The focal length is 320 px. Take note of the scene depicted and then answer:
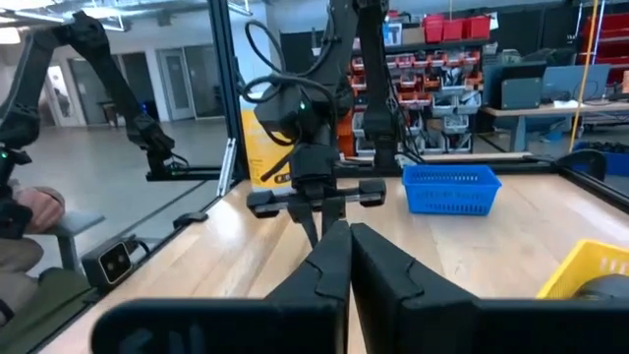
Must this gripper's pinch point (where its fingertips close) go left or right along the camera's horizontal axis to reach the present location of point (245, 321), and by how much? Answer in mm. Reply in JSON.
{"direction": "left", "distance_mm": 19}

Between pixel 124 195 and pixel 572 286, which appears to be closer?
pixel 572 286

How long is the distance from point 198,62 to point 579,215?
4.20m

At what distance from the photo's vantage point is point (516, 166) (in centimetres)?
68.6

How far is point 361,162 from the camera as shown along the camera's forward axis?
30.03 inches

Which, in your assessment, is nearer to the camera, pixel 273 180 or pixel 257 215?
pixel 257 215

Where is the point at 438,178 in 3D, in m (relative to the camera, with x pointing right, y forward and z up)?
(0.230, 0.604, 0.004)

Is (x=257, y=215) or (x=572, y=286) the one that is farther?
(x=257, y=215)

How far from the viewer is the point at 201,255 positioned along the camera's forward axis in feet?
1.55

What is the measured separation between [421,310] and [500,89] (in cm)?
214.4

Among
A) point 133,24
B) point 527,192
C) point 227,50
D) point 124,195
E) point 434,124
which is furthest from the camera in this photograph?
point 133,24

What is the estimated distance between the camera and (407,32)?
1973 millimetres

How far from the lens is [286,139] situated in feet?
1.45

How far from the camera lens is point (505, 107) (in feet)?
6.00

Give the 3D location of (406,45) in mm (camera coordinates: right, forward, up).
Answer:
(553, 1967, 823)

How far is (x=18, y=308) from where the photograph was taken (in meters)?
0.39

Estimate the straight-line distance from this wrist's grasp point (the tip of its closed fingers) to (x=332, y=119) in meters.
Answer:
0.34

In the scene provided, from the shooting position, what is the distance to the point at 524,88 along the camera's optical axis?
178.2 cm

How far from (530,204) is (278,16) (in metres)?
3.66

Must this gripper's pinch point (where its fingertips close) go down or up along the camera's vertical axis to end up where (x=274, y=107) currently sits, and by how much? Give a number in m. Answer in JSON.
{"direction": "up", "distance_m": 0.106}

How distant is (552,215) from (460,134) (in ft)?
5.22

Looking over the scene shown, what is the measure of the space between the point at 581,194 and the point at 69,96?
4.90 meters

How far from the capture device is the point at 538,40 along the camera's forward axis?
3364 millimetres

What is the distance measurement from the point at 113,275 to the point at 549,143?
254.1 cm

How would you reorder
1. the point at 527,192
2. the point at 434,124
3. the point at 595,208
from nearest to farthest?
the point at 595,208 → the point at 527,192 → the point at 434,124

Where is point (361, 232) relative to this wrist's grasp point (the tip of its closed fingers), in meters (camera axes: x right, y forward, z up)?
(0.003, -0.014, 0.003)

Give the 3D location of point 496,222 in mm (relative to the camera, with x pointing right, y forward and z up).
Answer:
(278, 494, -65)
